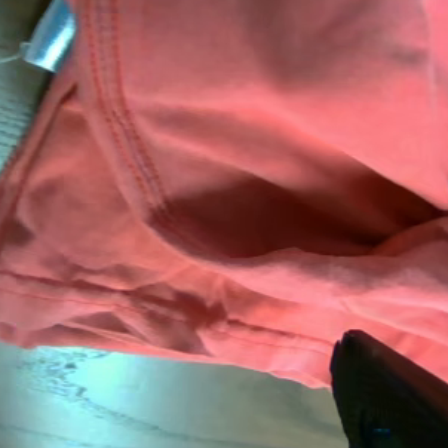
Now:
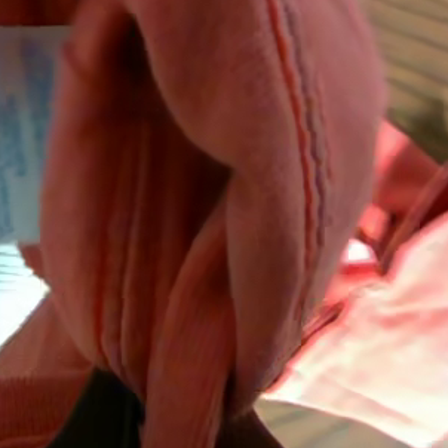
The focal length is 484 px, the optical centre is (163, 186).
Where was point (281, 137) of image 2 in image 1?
moved
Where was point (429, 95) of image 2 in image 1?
out of view
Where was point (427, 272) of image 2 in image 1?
out of view
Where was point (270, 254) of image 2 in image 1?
moved
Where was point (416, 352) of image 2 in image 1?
out of view
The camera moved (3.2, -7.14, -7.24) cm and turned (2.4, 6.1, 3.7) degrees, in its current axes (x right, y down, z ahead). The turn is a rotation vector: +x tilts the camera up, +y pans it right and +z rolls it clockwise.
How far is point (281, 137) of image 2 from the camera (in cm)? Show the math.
Same point in image 1: it moved, so can't triangulate
Depth ≈ 8.0 cm
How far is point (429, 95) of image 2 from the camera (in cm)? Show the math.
Same point in image 1: out of view, so can't triangulate
Depth ≈ 27.0 cm
